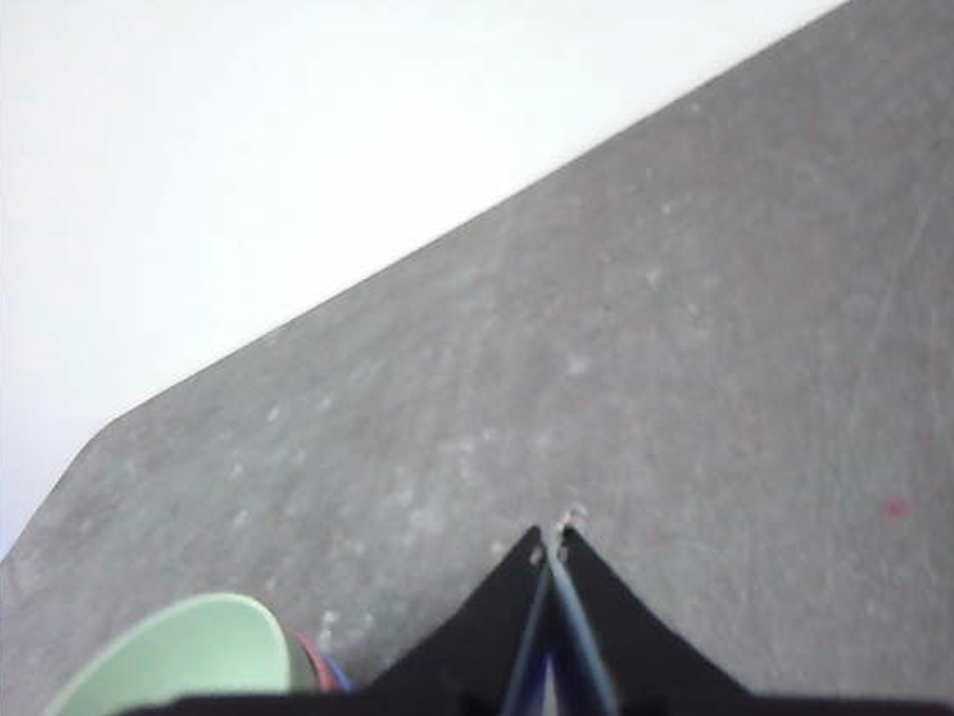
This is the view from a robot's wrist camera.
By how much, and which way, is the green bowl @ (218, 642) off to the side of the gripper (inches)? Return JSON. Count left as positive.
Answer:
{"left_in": 5.7}
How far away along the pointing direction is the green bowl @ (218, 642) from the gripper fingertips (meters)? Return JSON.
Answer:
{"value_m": 0.159}
